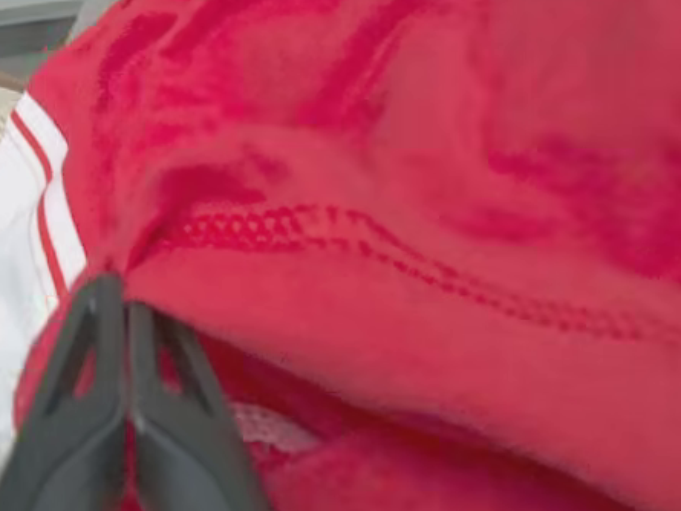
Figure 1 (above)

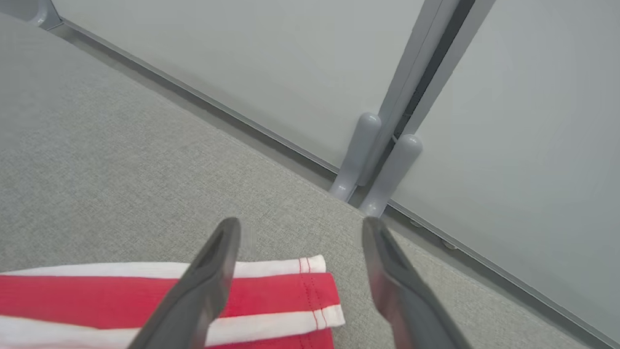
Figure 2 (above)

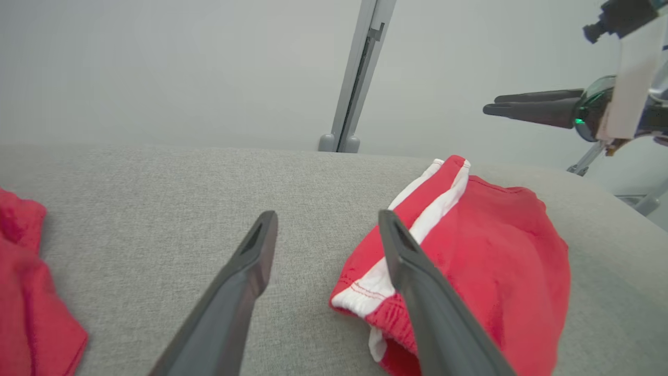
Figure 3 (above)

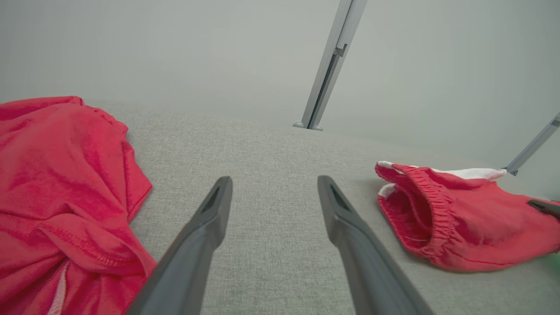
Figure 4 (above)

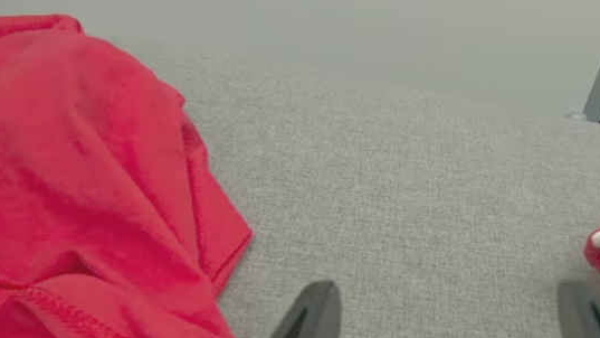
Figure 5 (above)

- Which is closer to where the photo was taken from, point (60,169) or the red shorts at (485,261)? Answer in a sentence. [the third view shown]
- Depth-wise, of point (60,169) and the red shorts at (485,261), the nearer is the red shorts at (485,261).
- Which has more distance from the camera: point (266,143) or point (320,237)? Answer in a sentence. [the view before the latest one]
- Seen from the camera, of point (320,237) and point (266,143) the further one is point (266,143).
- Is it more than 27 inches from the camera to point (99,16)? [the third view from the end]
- Nope.
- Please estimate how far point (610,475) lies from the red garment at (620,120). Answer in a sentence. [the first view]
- A string stretched from point (610,475) to the red garment at (620,120) would measure 2.7 inches.
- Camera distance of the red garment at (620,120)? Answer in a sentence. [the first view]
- The camera sees the red garment at (620,120) at a depth of 5.9 inches.
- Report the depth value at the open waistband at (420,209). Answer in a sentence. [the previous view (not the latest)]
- The distance from the camera to the open waistband at (420,209) is 8.6 inches.
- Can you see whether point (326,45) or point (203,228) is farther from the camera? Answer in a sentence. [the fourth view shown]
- As for point (326,45) and point (203,228), the farther away is point (326,45).
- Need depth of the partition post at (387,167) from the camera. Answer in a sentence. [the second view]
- The partition post at (387,167) is at a depth of 21.2 inches.
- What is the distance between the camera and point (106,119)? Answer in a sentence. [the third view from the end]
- The picture puts point (106,119) at a depth of 20.2 inches.
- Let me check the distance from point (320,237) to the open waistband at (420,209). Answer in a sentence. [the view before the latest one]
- A string stretched from point (320,237) to the open waistband at (420,209) would measure 4.3 inches.
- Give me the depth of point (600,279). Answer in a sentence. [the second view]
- The camera is separated from point (600,279) by 18.0 inches.
